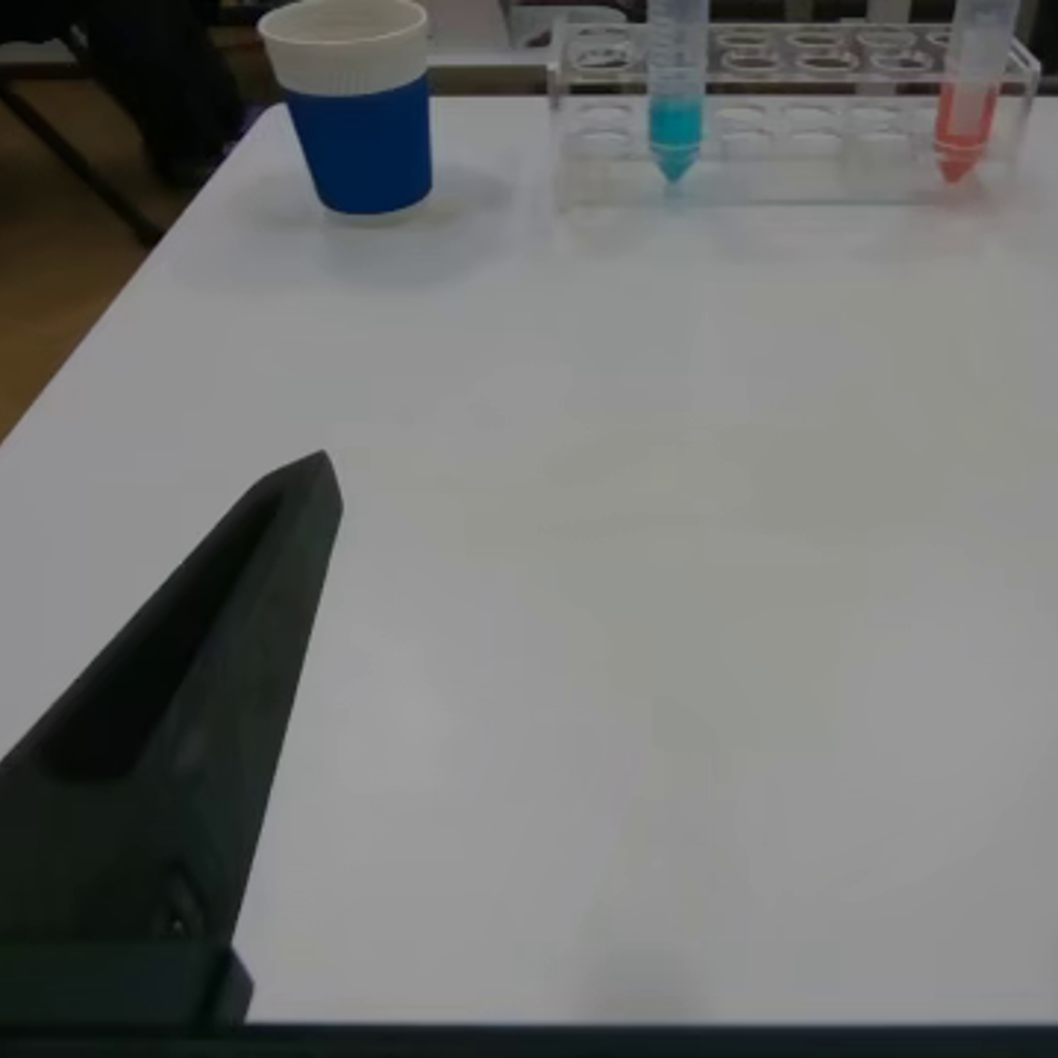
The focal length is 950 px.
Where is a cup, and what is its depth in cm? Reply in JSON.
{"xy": [348, 48], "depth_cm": 41.6}
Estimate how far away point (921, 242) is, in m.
0.47
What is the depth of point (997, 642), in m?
0.29
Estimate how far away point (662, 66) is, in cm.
45.2
